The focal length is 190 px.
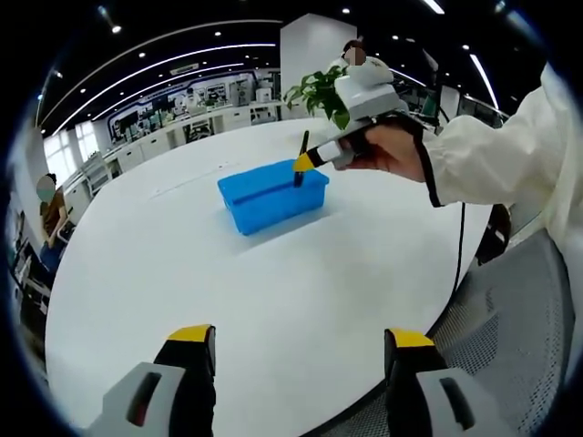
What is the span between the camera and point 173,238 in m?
0.287

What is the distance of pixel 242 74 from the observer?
13.007ft

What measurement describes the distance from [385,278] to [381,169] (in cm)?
14.8

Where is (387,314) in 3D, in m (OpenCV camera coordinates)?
(0.099, 0.093, 0.192)

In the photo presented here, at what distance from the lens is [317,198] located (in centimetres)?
32.6

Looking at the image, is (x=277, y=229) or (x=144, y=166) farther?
(x=144, y=166)

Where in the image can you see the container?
[271, 194]

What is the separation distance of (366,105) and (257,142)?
0.593 m

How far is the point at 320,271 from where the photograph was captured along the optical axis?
0.241 m

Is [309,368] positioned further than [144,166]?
No

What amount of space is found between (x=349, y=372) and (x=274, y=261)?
16.6cm

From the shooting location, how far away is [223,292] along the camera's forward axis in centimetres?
21.7

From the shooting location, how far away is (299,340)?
0.176m

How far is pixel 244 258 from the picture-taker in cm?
25.8

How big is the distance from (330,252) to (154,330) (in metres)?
0.264

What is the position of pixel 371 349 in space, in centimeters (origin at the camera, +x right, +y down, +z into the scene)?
(7.2, 11.9, 16.5)

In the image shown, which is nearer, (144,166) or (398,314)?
(398,314)

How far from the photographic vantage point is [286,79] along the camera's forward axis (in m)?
2.431
